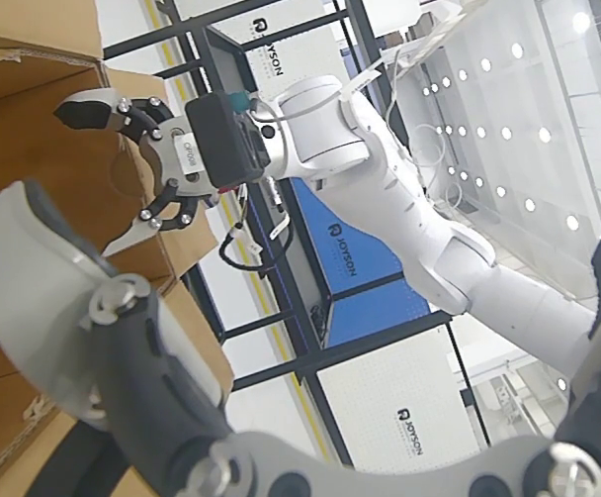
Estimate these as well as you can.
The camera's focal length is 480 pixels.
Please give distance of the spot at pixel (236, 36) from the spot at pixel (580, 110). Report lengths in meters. 3.875 m
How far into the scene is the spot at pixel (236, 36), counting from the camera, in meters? 3.100 m
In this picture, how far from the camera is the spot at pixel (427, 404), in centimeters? 358.3 cm
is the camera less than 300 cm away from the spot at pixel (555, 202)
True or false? false
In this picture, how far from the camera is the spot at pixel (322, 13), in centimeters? 299.3 cm
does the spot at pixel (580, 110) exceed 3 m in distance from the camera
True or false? true
